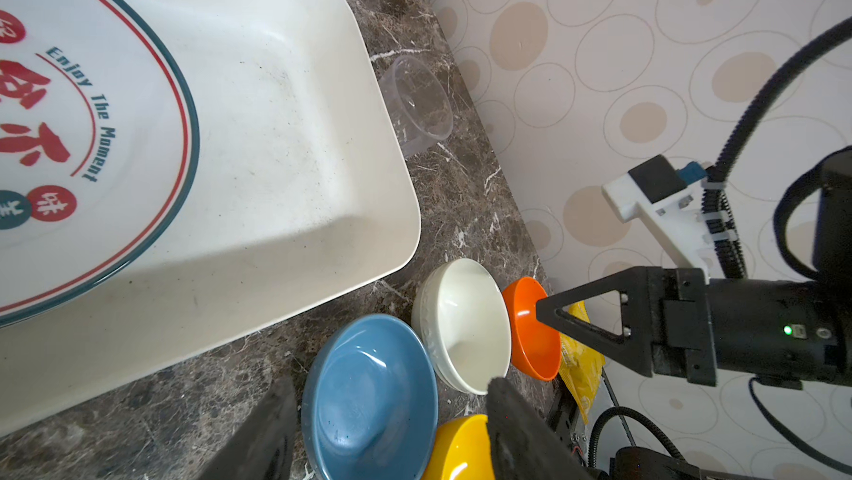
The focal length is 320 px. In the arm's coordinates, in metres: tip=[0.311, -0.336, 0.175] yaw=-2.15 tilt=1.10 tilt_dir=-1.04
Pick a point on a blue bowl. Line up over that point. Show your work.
Blue bowl: at (370, 399)
Where the gripper would land: (216, 396)
Error right in the image: about 0.114 m
Error up in the image: about -0.004 m
Image right, in the arm's axes = (cos(yaw), sin(yaw)) = (cos(-2.15), sin(-2.15)) = (-0.547, -0.837)
Image up, in the arm's axes = (-sin(yaw), cos(yaw)) = (0.837, -0.547)
Move = error right * image right + error up * image up = 0.114 * (-0.547, -0.837) + (-0.004) * (0.837, -0.547) = (-0.066, -0.093) m
New position = tip + move = (0.311, -0.336) + (-0.066, -0.093) = (0.245, -0.429) m
Distance to move = sqrt((-0.066)^2 + (-0.093)^2) = 0.114 m
Lined up before the move (within 0.02 m)? 0.114 >= 0.02, so no
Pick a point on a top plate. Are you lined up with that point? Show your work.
Top plate: at (68, 123)
Where the gripper would land: (216, 396)
Error right in the image: about -0.111 m
Error up in the image: about 0.128 m
Image right, in the arm's axes = (cos(yaw), sin(yaw)) = (cos(-2.15), sin(-2.15)) = (-0.547, -0.837)
Image up, in the arm's axes = (-sin(yaw), cos(yaw)) = (0.837, -0.547)
Move = error right * image right + error up * image up = -0.111 * (-0.547, -0.837) + 0.128 * (0.837, -0.547) = (0.168, 0.023) m
New position = tip + move = (0.311, -0.336) + (0.168, 0.023) = (0.479, -0.313) m
Distance to move = sqrt(0.168^2 + 0.023^2) = 0.170 m
Lined up (within 0.02 m)? 0.170 >= 0.02, so no
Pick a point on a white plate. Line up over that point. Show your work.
White plate: at (297, 220)
Where the gripper would land: (216, 396)
Error right in the image: about 0.036 m
Error up in the image: about 0.124 m
Image right, in the arm's axes = (cos(yaw), sin(yaw)) = (cos(-2.15), sin(-2.15)) = (-0.547, -0.837)
Image up, in the arm's axes = (-sin(yaw), cos(yaw)) = (0.837, -0.547)
Move = error right * image right + error up * image up = 0.036 * (-0.547, -0.837) + 0.124 * (0.837, -0.547) = (0.084, -0.098) m
New position = tip + move = (0.311, -0.336) + (0.084, -0.098) = (0.395, -0.434) m
Distance to move = sqrt(0.084^2 + (-0.098)^2) = 0.129 m
Lined up before the move (within 0.02 m)? 0.129 >= 0.02, so no
